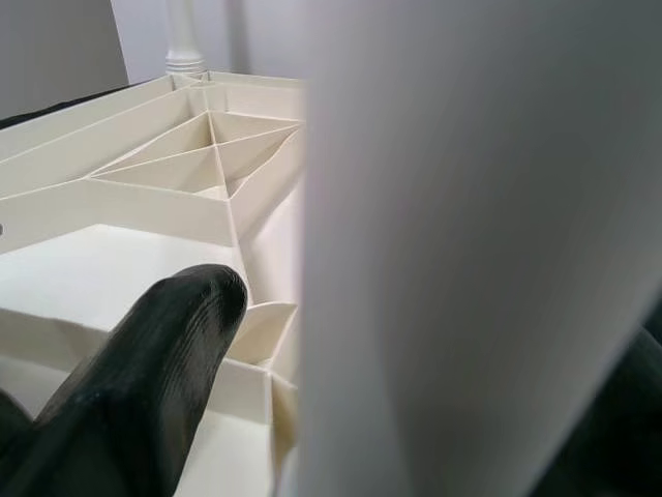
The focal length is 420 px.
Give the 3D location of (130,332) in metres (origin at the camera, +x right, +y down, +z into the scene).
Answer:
(-0.032, 0.014, 0.066)

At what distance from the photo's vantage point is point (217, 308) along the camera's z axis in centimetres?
7.8

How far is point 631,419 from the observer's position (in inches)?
2.52

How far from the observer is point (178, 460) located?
0.064 m

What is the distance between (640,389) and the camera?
65mm

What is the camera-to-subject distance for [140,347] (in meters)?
0.062

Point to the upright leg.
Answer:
(464, 250)

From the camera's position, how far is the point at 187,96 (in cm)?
46.2

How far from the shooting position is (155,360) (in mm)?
61

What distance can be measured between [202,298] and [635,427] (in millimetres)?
72

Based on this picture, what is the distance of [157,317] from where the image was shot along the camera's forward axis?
0.221ft

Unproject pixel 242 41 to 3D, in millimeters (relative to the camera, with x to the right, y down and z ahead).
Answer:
(-128, -296, 608)
